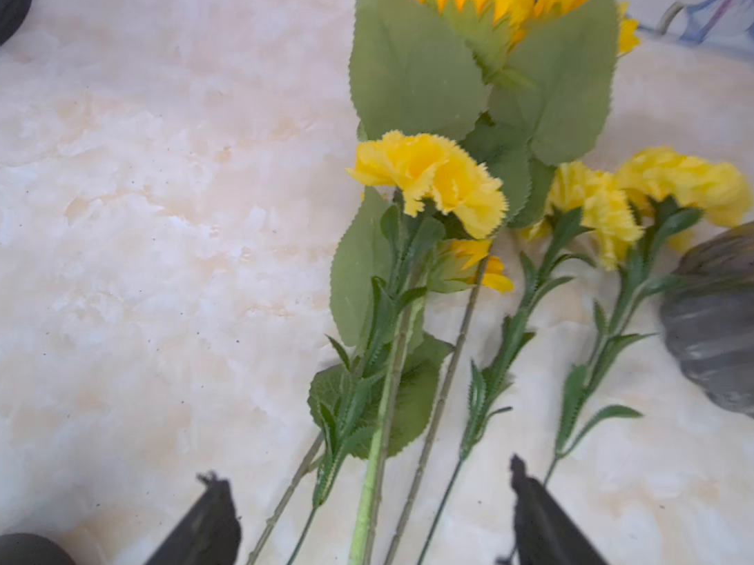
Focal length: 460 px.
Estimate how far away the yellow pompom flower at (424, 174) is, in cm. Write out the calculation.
Real size ≈ 6.3 cm
Edges: (376, 141), (498, 224)
Size in pixels = √((498 - 376)² + (224 - 141)²) = 148 px
Distance = focal length · real size / size in pixels = 460 · 6.3 / 148 = 19.6 cm
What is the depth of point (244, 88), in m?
0.365
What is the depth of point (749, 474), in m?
0.269
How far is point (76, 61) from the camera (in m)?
0.381
